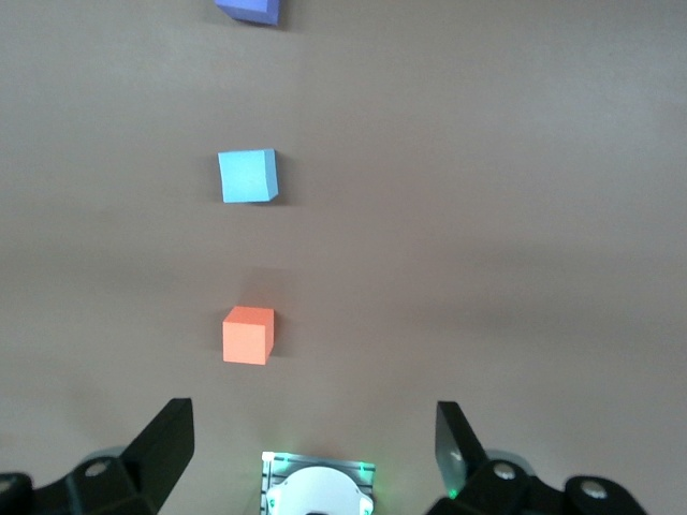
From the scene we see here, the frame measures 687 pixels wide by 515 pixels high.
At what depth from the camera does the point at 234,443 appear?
0.71 m

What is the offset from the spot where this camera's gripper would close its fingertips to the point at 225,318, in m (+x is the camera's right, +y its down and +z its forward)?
(-0.159, 0.024, 0.423)

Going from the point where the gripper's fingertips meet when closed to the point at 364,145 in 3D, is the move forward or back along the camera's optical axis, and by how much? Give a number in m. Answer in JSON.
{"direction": "forward", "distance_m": 0.395}

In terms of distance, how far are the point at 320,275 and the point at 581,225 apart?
37.7cm

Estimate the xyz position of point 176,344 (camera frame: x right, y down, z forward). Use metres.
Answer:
(-0.270, 0.137, 0.658)

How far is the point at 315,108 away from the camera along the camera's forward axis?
1.796 feet

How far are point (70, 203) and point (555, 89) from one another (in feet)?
2.25

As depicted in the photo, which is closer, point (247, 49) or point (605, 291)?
point (247, 49)

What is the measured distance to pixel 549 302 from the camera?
0.61 meters

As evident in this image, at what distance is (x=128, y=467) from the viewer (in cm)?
11.3

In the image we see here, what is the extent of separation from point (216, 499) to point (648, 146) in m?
0.89

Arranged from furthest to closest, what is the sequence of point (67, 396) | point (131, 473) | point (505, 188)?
1. point (67, 396)
2. point (505, 188)
3. point (131, 473)

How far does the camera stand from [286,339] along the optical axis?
0.65m

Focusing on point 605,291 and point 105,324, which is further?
point 105,324

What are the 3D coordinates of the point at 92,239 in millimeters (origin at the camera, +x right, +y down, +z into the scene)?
(-376, -29, 611)

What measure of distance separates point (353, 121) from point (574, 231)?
34.5 cm

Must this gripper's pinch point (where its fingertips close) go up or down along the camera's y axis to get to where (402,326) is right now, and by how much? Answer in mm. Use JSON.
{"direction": "down", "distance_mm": 43}

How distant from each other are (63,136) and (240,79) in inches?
10.32

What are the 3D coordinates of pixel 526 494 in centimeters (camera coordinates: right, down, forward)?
(4.3, 5.6, 9.8)

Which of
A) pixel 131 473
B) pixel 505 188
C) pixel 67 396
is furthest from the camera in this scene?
pixel 67 396

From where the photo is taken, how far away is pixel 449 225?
0.59 m

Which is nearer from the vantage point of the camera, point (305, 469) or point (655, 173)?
point (655, 173)

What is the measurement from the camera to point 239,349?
58.7cm

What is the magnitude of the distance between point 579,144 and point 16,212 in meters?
0.80

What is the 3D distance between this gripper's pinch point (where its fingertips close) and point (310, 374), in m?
0.52

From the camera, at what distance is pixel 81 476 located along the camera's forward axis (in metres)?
0.10

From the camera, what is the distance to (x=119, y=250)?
615 millimetres
